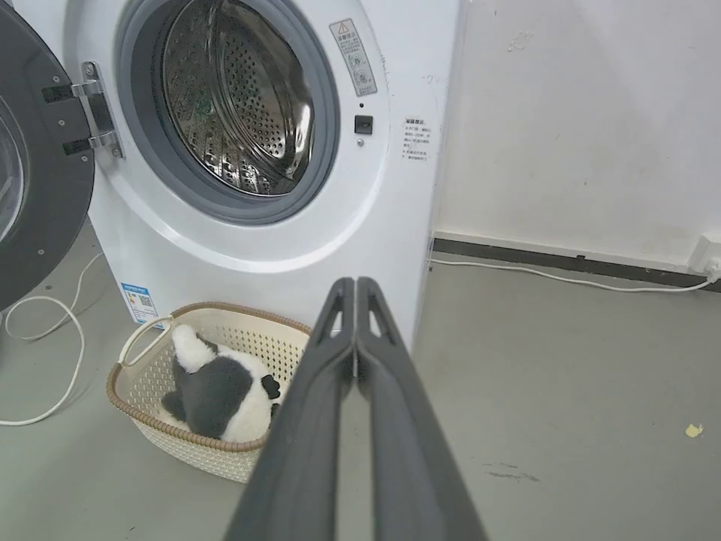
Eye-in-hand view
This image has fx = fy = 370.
> quick q: the spot at [474, 258] under 70 cm from the cam?
no
> Give me the depth of the spot at [665, 349]. Measure in centimeters. Tell me briefly.
Close to 79.1 cm.
> i need the depth for the spot at [200, 44]
Measure in centimeters. Tell me briefly.
60.5 cm.
> Depth ordering question: the white washing machine @ [348, 225] in front of the spot at [567, 127] relative to the camera?
yes
> The spot at [349, 133] and the cream basket @ [138, 376]: which is further from the camera? Tell me briefly.
The cream basket @ [138, 376], I'd say.
